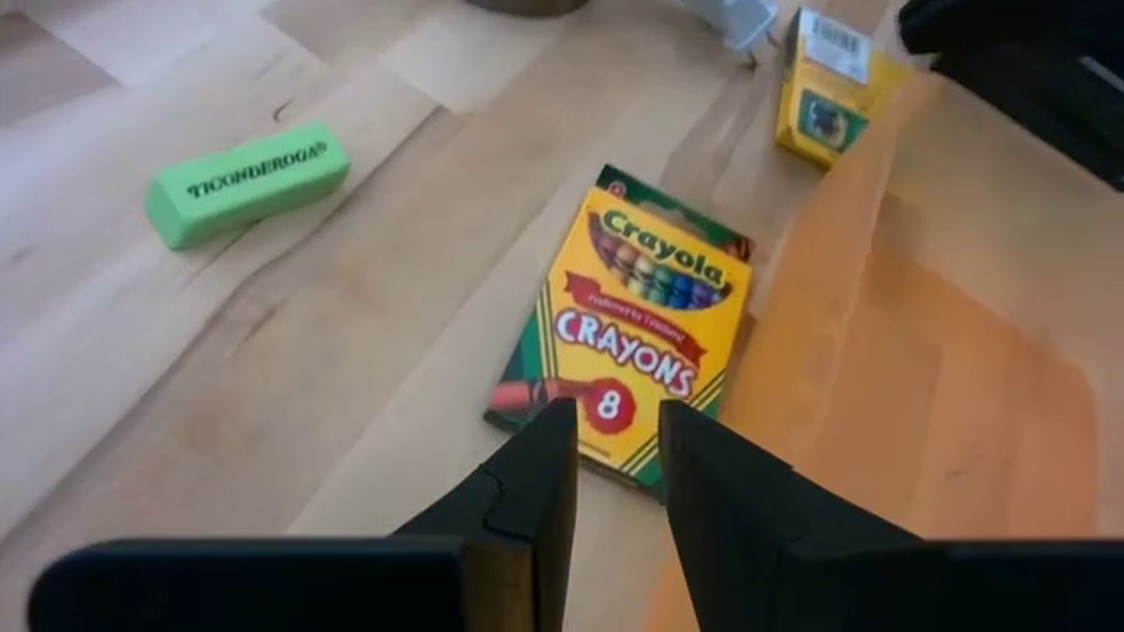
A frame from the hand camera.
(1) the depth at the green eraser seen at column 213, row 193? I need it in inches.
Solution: around 7 in
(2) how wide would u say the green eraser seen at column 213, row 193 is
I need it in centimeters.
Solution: around 2 cm
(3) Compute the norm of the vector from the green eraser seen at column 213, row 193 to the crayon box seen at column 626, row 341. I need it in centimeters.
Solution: around 13 cm
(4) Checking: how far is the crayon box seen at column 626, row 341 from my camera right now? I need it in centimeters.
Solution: around 19 cm
